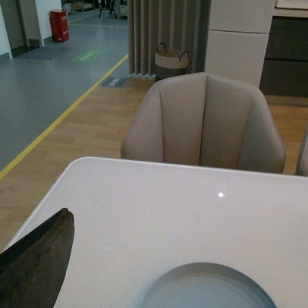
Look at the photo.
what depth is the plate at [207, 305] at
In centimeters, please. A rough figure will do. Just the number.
45
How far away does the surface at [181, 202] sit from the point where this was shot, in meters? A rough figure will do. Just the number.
0.69
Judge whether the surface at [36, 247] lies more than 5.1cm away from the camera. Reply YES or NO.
YES.
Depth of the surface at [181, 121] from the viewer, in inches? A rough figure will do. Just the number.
36
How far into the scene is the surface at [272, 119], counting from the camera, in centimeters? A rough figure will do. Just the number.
86
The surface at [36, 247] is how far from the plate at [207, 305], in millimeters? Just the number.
436
